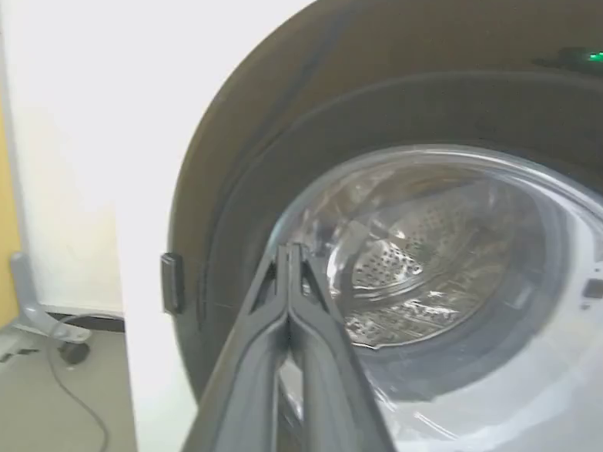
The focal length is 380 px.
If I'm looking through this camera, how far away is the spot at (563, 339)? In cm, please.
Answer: Roughly 41.9 cm.
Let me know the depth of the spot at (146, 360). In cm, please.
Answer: It's 41.9 cm away.
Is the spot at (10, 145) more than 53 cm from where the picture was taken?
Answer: yes
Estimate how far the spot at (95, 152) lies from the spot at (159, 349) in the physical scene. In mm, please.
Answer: Around 666 mm, point to point.
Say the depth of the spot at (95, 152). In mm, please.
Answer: Looks like 892 mm.
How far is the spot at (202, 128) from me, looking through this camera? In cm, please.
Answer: 31.5 cm or so.
